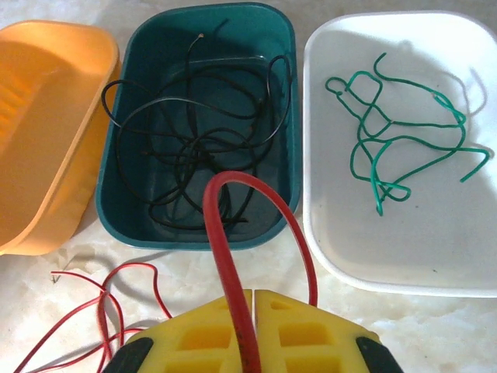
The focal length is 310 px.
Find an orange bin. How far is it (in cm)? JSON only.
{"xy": [57, 65], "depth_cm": 37.2}
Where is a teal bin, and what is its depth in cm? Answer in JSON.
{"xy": [244, 34], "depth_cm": 32.7}
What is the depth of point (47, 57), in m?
0.36
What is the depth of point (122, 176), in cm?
26.8
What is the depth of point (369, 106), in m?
0.31
